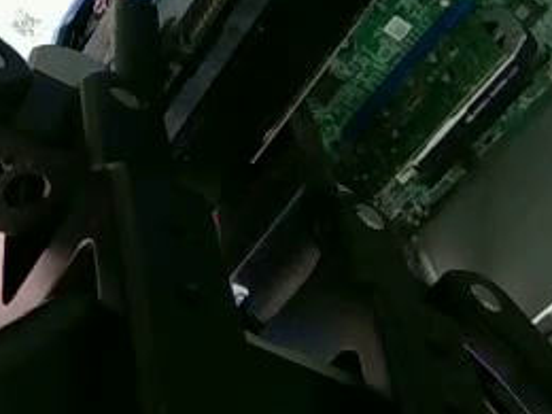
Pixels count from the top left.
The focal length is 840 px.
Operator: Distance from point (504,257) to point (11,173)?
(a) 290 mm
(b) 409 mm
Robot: b
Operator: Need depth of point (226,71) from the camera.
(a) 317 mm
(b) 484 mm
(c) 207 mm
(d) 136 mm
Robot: d
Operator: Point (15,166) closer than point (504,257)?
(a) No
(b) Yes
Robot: b
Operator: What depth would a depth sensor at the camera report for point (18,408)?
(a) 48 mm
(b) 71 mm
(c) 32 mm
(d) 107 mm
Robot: b
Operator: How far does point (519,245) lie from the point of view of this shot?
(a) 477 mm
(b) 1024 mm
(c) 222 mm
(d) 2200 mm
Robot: a
